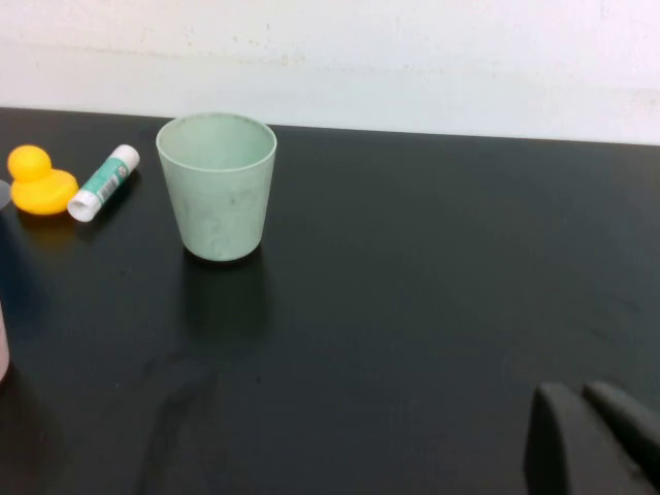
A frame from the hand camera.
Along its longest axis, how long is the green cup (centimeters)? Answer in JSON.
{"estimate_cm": 12.1}
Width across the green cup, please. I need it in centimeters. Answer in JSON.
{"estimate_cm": 7.7}
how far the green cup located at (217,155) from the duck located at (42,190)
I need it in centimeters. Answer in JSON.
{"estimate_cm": 15.4}
